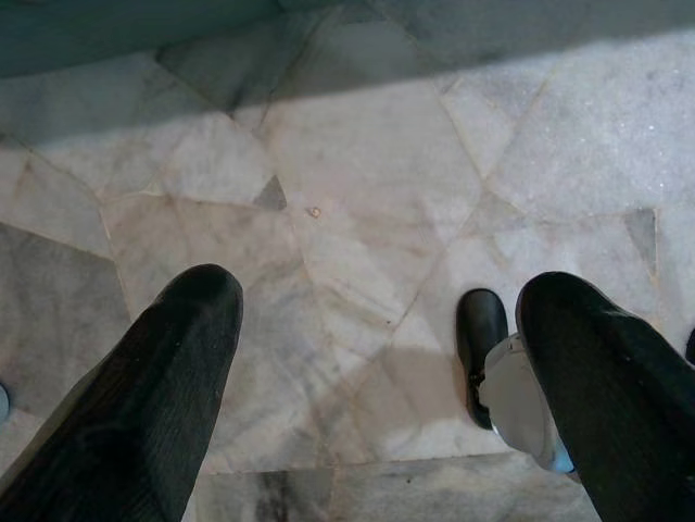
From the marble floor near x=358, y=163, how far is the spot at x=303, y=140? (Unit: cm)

roughly 9.5 cm

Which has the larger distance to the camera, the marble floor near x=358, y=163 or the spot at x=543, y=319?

the marble floor near x=358, y=163

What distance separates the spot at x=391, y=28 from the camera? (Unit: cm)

roughly 65.0 cm

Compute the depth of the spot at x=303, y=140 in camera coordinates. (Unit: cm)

roughly 67.9 cm

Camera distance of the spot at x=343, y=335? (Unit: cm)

roughly 67.4 cm

